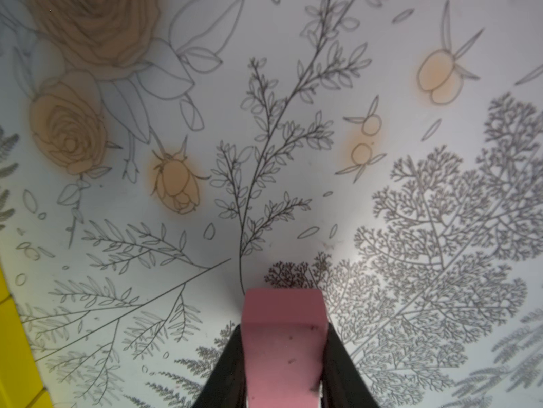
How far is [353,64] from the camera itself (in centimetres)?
7.0

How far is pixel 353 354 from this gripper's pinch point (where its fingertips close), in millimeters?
42

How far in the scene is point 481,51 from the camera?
2.59 inches

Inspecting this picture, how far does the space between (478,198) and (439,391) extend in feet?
0.328

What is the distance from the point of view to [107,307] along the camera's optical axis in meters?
0.112

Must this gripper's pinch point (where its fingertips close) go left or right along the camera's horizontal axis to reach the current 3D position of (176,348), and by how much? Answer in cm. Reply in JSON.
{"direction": "left", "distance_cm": 5.3}

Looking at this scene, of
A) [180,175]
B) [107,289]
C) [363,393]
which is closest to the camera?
[363,393]

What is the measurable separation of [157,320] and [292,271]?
7.1cm

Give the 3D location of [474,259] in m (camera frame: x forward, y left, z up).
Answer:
(0.088, -0.082, -0.021)

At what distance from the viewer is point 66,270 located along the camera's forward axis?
0.351 ft

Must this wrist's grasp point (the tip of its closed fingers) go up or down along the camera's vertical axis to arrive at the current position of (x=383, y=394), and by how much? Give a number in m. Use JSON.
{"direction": "down", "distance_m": 0.043}

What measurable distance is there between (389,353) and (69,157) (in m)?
0.158

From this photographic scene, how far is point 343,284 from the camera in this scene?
97 millimetres

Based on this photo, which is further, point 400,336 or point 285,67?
point 400,336

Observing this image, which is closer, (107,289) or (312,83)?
(312,83)

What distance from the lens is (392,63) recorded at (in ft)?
0.227

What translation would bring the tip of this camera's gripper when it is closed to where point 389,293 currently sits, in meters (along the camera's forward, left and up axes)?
(0.002, -0.046, 0.015)

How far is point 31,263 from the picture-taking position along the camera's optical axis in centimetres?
10.7

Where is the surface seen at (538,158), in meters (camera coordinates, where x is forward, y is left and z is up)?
(0.074, -0.091, 0.015)

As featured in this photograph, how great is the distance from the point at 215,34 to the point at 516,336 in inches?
6.64

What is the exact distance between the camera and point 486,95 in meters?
0.069

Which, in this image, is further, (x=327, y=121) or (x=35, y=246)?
(x=35, y=246)

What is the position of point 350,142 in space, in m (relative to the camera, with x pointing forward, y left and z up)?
(0.078, -0.027, 0.020)

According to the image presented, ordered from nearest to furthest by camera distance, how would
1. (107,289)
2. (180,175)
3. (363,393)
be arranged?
(363,393), (180,175), (107,289)

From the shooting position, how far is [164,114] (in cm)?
8.0

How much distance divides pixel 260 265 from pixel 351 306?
4.4 centimetres

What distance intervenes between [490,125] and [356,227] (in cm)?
5.3
